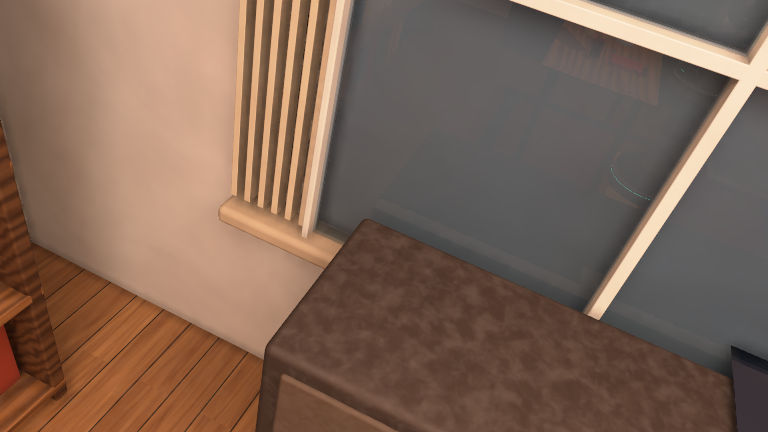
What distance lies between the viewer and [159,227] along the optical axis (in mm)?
2079

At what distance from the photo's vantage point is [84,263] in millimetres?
2407

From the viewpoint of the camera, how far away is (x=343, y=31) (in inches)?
51.89

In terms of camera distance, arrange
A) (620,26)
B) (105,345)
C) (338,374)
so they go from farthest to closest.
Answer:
(105,345) > (338,374) > (620,26)

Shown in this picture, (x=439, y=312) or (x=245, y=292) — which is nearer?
(x=439, y=312)

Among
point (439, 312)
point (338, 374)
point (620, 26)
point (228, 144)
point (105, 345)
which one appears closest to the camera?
point (620, 26)

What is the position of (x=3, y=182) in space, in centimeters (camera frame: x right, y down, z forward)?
(-90.4, -8.0, 141.0)

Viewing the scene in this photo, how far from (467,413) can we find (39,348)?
1.374 m

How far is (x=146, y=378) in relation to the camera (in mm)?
2117

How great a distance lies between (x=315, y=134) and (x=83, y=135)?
953 mm

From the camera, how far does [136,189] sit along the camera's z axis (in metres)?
2.014

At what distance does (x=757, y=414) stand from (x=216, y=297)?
5.518 feet

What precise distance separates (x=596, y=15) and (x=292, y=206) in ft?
3.084

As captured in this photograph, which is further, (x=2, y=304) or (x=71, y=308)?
(x=71, y=308)

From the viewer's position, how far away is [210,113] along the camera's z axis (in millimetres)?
1692

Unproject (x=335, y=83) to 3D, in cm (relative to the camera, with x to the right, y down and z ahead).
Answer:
(-11.5, -31.3, 140.3)

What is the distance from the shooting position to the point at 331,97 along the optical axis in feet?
4.648

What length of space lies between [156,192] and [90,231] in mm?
479

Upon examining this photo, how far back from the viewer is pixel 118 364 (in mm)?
2136

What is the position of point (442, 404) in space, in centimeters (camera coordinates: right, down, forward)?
(11.5, 37.0, 116.5)

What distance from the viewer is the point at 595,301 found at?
1.418 metres

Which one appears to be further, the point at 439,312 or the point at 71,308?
the point at 71,308

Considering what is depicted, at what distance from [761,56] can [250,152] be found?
1.179m
